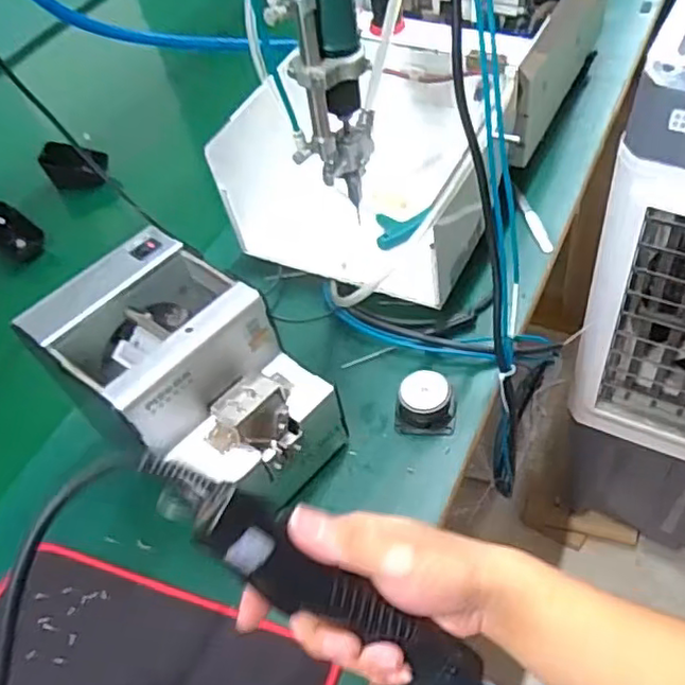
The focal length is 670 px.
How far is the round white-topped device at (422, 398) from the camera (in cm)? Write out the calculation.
Edge pixels: (425, 369), (425, 435)
True size ≈ 5.7 cm
Apparent size = 435 − 369 = 66 px
Distance from the camera = focal length × true size ÷ apparent size = 670 × 5.7 ÷ 66 = 57.9 cm
